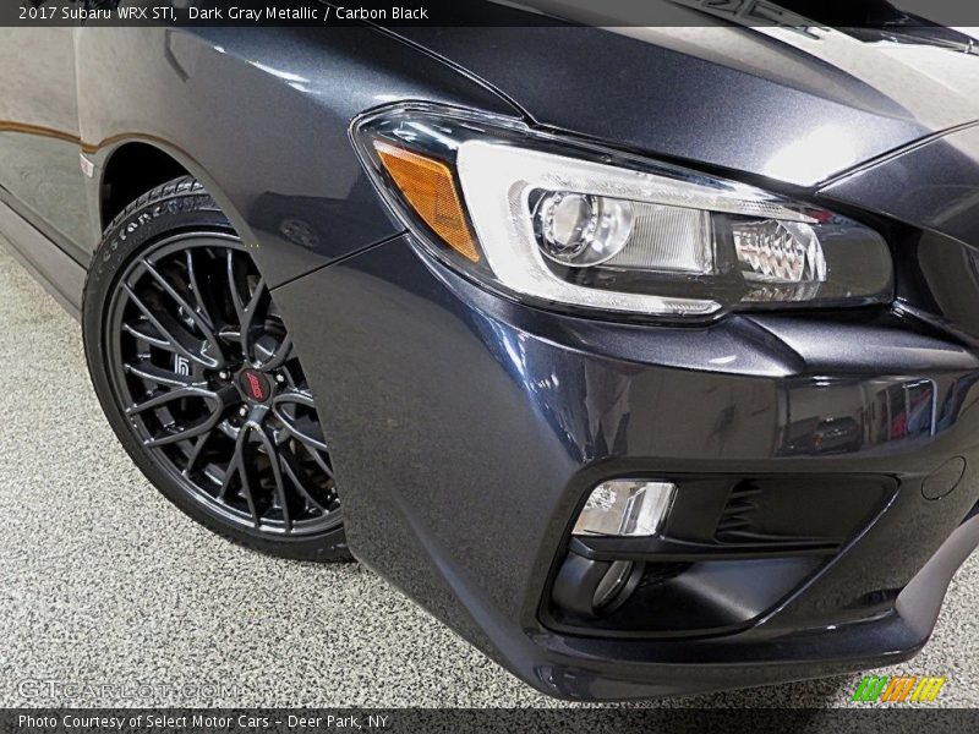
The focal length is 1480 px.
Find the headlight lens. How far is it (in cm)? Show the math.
Position in the image: (610, 223)
Endpoints: (364, 160), (889, 289)
Apparent size = √((889 − 364)² + (289 − 160)²) = 541 px
True size ≈ 61.4 cm
Distance from the camera = focal length × true size ÷ apparent size = 1480 × 61.4 ÷ 541 = 168.0 cm
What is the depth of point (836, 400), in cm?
166.7
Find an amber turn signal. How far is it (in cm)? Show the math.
Position in the image: (430, 195)
Endpoints: (381, 141), (479, 259)
Apparent size = √((479 − 381)² + (259 − 141)²) = 153 px
True size ≈ 17.7 cm
Distance from the camera = focal length × true size ÷ apparent size = 1480 × 17.7 ÷ 153 = 171.2 cm
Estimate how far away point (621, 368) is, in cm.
163.7
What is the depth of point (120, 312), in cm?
226.0
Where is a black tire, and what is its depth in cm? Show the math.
Position in the image: (196, 382)
Endpoints: (130, 206), (295, 558)
Apparent size = √((295 − 130)² + (558 − 206)²) = 389 px
True size ≈ 58.2 cm
Distance from the camera = focal length × true size ÷ apparent size = 1480 × 58.2 ÷ 389 = 221.4 cm
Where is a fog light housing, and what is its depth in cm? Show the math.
Position in the image: (625, 508)
Endpoints: (575, 522), (674, 496)
Apparent size = √((674 − 575)² + (522 − 496)²) = 102 px
True size ≈ 12.1 cm
Distance from the camera = focal length × true size ÷ apparent size = 1480 × 12.1 ÷ 102 = 175.6 cm
